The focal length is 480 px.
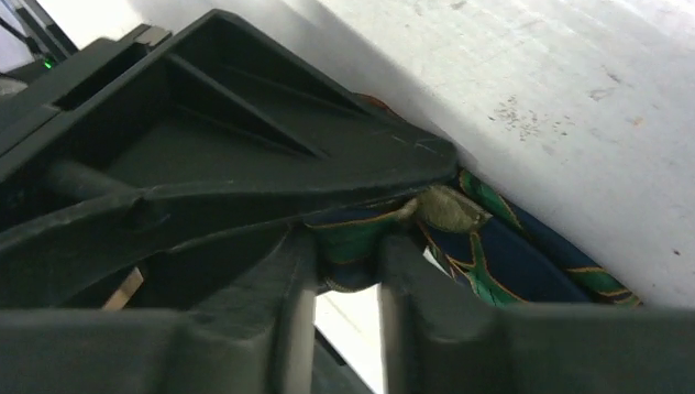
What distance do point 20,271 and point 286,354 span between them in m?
0.050

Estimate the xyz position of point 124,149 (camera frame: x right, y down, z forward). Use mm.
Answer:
(-54, -12, 115)

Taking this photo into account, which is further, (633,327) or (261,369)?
(261,369)

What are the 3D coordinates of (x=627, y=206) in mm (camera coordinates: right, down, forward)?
(62, 2, 104)

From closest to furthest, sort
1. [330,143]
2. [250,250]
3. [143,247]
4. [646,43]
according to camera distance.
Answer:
[646,43], [143,247], [330,143], [250,250]

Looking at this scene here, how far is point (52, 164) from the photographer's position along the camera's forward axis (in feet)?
0.323

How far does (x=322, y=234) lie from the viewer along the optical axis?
0.449 feet

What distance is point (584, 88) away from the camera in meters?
0.096

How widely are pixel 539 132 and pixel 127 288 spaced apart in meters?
0.126

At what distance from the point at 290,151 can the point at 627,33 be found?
78 mm

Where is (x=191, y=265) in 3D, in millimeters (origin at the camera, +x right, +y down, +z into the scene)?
(-49, 22, 154)

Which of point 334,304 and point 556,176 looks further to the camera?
point 334,304

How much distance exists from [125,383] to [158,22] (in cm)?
25.7

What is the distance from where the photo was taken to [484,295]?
0.455 feet

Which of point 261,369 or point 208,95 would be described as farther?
point 208,95

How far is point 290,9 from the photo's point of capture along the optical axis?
15.7cm

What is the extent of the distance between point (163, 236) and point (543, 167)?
0.090 meters

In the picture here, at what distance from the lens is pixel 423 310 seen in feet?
0.254

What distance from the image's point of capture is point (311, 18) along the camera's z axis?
0.496 feet

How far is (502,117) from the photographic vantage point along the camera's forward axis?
0.382ft

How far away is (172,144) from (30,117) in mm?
30

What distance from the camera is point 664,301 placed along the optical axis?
0.111m

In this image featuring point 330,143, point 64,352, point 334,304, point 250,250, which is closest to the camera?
point 64,352
